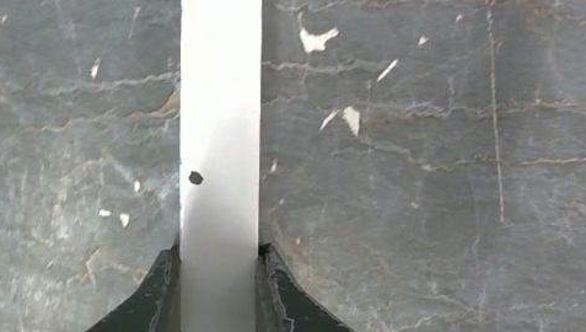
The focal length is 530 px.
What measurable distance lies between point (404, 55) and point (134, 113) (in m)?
0.080

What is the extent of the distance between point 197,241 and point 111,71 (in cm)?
5.4

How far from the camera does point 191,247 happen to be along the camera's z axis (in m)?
0.147

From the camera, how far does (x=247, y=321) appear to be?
0.151 metres

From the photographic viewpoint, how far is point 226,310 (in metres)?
0.149

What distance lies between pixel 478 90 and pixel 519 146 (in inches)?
0.83

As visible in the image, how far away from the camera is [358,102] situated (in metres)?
0.159

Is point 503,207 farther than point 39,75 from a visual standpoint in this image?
Yes

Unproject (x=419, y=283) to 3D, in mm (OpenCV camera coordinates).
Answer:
(37, 35, 163)

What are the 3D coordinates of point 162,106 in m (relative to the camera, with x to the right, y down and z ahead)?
(-0.037, -0.017, 0.150)

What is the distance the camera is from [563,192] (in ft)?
0.556

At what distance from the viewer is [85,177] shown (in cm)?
14.7

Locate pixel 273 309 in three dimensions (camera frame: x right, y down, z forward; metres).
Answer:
(-0.004, 0.027, 0.099)

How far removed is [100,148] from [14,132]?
25mm

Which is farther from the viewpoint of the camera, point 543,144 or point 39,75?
point 543,144

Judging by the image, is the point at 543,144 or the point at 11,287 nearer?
the point at 11,287

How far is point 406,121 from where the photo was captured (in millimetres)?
161

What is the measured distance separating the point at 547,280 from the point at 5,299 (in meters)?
0.163

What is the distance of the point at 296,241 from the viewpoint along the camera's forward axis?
15.7 centimetres

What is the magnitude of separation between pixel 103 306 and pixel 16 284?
2.6cm

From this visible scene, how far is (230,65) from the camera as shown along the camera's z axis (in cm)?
15.0
